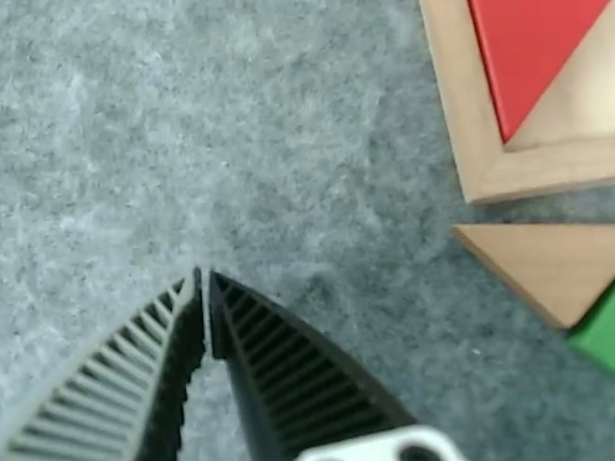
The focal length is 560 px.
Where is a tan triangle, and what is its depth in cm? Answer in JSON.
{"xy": [561, 268], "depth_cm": 12.9}
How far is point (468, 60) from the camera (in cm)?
13.7
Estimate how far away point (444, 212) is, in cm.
14.2
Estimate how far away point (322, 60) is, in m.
0.150
